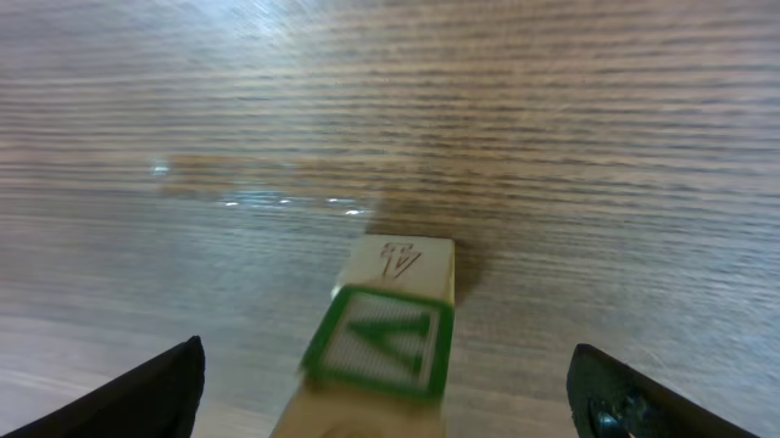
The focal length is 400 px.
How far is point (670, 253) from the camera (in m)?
0.110
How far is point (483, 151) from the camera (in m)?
0.109
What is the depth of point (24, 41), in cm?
13.0
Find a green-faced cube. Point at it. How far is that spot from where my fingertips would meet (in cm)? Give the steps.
Where the fingertips would meet: pixel (385, 362), depth ≈ 9.5 cm
Green-faced cube: pixel (378, 351), depth ≈ 8.7 cm
Forward = object depth - fingertip depth = 8.7 - 9.5 = -0.8 cm
Right of the fingertips ≈ -0.2 cm
Down from the fingertips ≈ -0.6 cm
Straight-line distance = √(forward² + right² + down²) = √((-0.8)² + (-0.2)² + (-0.6)²) = 1.0 cm
